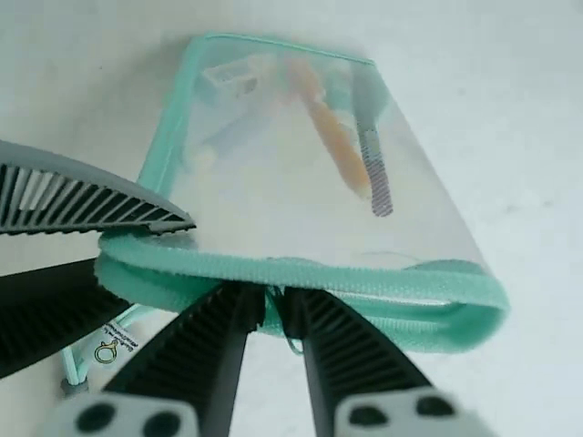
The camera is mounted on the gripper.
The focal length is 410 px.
pixel 217,334 distance from viewpoint (centimeters): 10.2
pixel 20,244 range from camera (centimeters): 24.8
measured depth of pixel 567,368 (centimeters): 32.0
nearest to cam (pixel 207,121|pixel 461,385): pixel 207,121
pixel 446,147 depth (centimeters): 26.9
